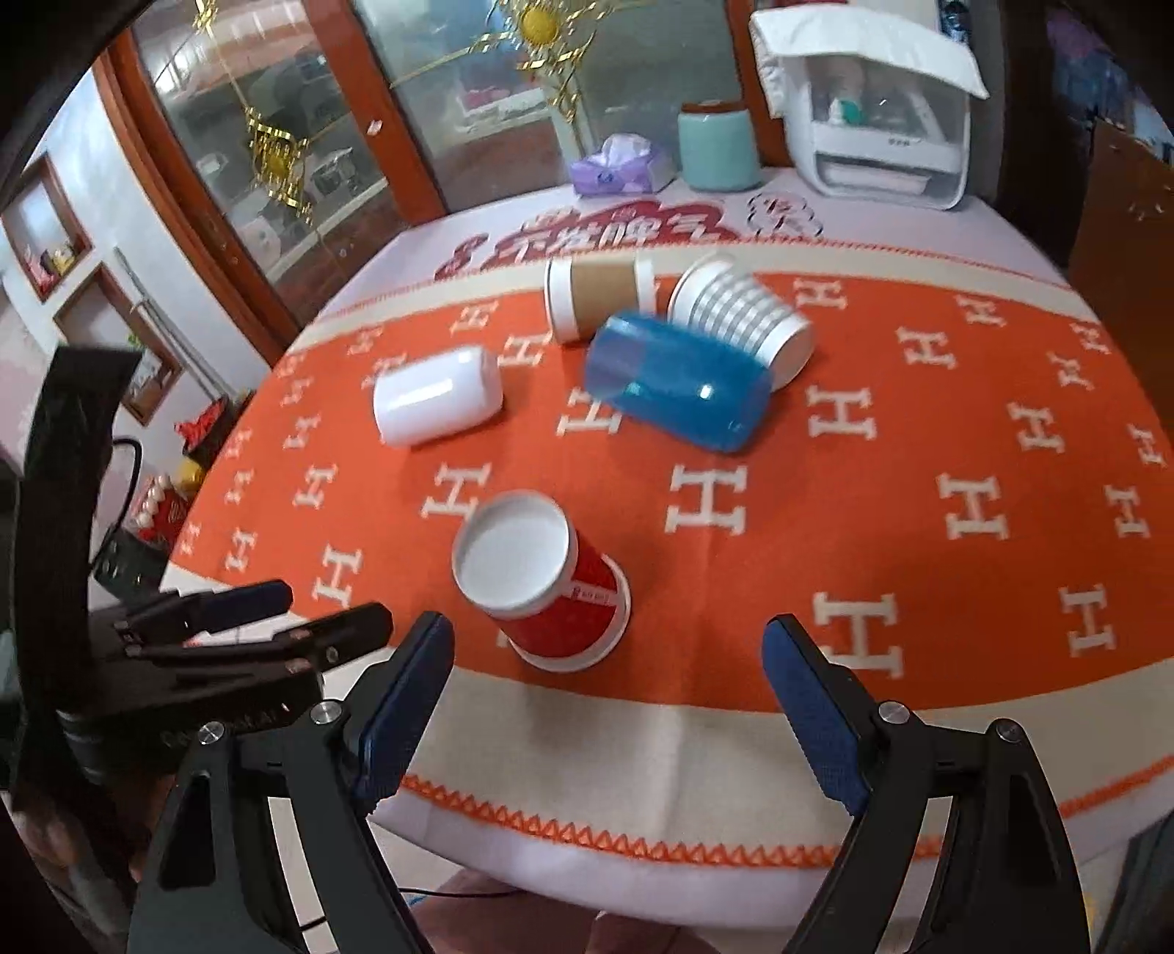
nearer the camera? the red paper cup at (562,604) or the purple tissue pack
The nearer one is the red paper cup.
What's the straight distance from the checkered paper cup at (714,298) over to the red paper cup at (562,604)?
Roughly 22.0 centimetres in a straight line.
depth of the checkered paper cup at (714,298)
Around 27.3 centimetres.
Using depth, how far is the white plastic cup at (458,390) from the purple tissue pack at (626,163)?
My estimate is 50.2 centimetres.
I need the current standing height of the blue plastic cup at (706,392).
It's 6.2 centimetres tall.
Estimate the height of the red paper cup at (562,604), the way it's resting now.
I'd say 7.8 centimetres.
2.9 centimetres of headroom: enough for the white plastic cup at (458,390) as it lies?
No.
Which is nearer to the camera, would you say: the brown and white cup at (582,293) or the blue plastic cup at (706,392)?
The blue plastic cup, by the look of it.
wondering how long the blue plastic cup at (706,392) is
Probably 11.5 centimetres.
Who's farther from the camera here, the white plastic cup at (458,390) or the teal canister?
My answer is the teal canister.
